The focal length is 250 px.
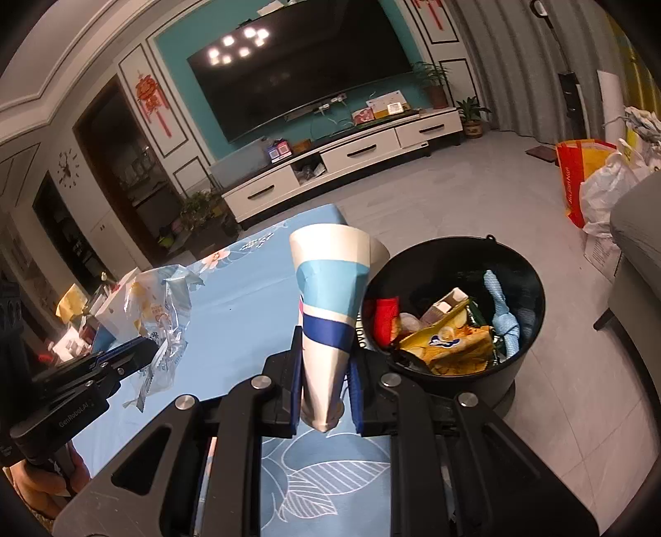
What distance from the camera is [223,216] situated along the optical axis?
6.232 ft

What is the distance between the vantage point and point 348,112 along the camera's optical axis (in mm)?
1834

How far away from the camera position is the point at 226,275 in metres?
0.552

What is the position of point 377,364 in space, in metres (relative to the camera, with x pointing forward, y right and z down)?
(0.089, 0.019, 0.036)

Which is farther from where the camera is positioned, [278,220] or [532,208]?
[278,220]

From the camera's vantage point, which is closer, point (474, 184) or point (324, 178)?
point (474, 184)

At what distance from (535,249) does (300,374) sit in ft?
3.379

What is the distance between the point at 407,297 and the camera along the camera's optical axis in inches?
14.19

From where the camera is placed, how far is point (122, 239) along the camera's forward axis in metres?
2.298

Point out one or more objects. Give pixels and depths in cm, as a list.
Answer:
- bin (533, 273): 22.3 cm
- white paper cup (331, 289): 9.9 cm

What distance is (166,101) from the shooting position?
1.559 m

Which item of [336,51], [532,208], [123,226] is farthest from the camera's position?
[123,226]

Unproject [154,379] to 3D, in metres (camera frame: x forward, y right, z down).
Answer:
(0.147, -0.132, 0.085)

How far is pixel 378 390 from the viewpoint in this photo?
0.245 feet

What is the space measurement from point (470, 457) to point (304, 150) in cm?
195.0

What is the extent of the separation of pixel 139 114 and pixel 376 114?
7.191ft

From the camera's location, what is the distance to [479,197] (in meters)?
1.125

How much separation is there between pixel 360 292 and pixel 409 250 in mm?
274
